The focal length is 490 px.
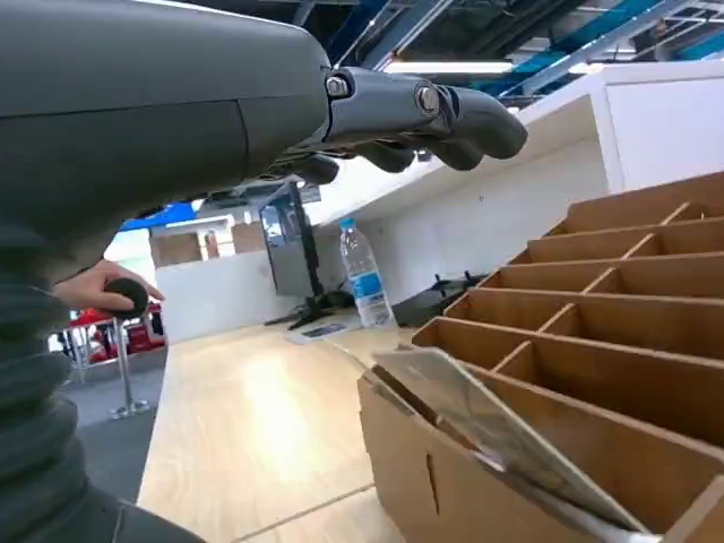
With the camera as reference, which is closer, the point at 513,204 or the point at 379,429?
the point at 379,429

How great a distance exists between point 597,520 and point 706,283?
0.322 feet

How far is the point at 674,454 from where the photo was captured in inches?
3.86

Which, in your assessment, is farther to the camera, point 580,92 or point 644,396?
point 580,92

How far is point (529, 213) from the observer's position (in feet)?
2.43

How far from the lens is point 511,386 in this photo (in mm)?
157

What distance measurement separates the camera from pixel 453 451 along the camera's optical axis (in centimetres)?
14.8

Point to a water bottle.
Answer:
[364, 275]

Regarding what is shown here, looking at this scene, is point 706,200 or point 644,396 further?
point 706,200

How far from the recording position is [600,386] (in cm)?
14.5

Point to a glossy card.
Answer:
[490,437]

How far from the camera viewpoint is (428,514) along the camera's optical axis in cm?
18.1

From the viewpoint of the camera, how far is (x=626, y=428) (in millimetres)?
110

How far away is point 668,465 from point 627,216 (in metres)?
0.17

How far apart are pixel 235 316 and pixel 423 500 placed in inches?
58.16

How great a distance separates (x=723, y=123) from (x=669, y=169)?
0.09m

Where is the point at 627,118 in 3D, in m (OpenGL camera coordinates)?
(0.218, 0.126, -0.380)

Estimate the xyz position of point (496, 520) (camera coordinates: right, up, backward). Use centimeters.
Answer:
(3.7, -6.8, -12.9)

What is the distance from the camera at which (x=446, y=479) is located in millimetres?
158
